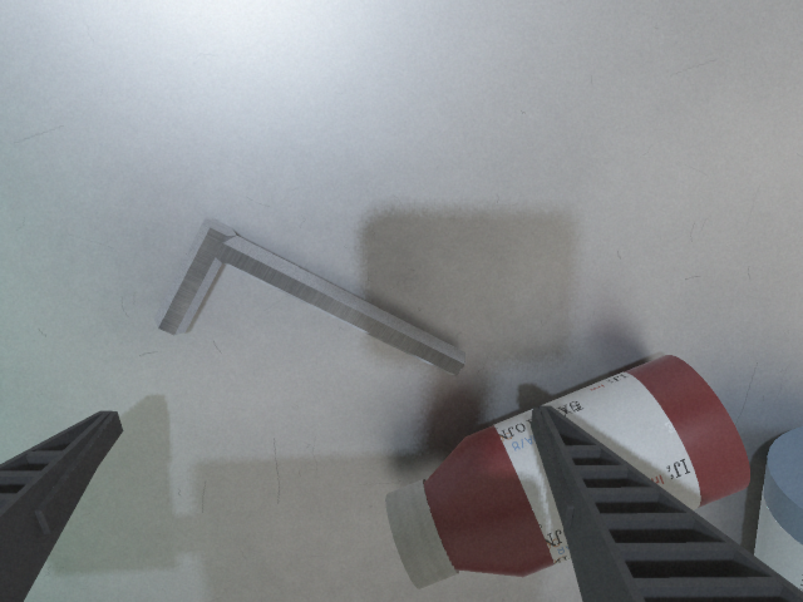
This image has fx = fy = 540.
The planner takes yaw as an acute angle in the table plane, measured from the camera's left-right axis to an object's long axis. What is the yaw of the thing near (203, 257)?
32°
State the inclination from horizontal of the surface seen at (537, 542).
9°
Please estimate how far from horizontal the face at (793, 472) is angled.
90°
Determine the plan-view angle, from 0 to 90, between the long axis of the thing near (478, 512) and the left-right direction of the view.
22°
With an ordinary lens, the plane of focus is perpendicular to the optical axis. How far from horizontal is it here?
25°
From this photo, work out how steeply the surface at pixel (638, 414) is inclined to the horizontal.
67°
